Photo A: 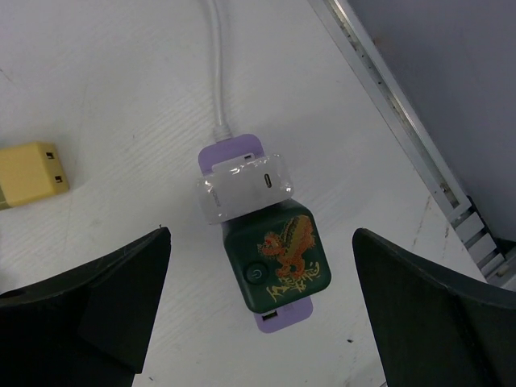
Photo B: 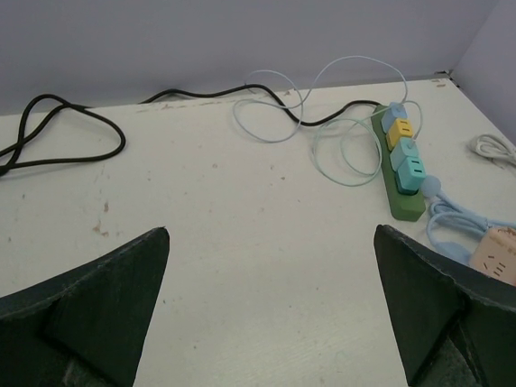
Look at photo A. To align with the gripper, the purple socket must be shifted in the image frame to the left.
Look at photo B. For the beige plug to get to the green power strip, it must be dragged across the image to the left.
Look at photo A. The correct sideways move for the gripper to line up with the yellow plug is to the left.
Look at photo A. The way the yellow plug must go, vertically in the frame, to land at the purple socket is down.
